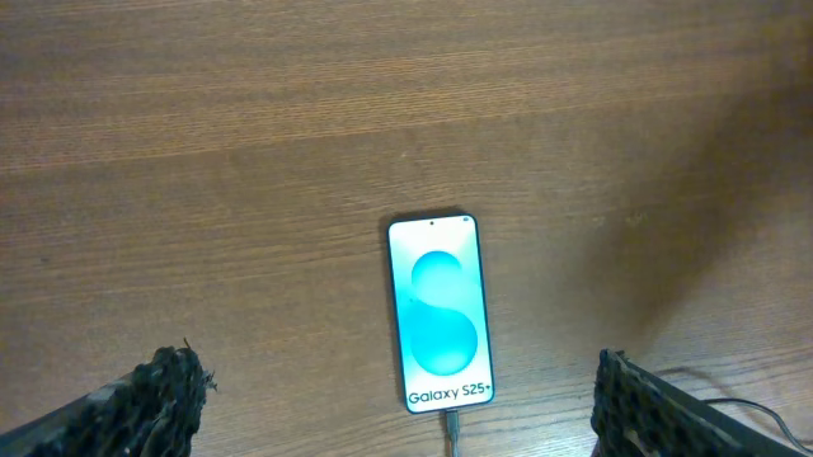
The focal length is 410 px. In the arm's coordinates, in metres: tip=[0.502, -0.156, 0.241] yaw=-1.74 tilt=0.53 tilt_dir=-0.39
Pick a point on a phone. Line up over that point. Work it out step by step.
Phone: pixel (436, 264)
Spot straight below the gripper: (367, 288)
Error right in the image: about 0.056 m
Error up in the image: about 0.021 m
Image right, in the arm's axes = (cos(yaw), sin(yaw)) = (cos(-1.74), sin(-1.74)) = (-0.168, -0.986)
Image up, in the arm's axes = (-sin(yaw), cos(yaw)) = (0.986, -0.168)
Move = error right * image right + error up * image up = 0.056 * (-0.168, -0.986) + 0.021 * (0.986, -0.168) = (0.011, -0.059) m
New position = tip + move = (0.502, -0.156) + (0.011, -0.059) = (0.513, -0.215) m
Length of the move = sqrt(0.011^2 + (-0.059)^2) = 0.060 m
Lined up to begin with (within 0.02 m)? 0.060 >= 0.02, so no
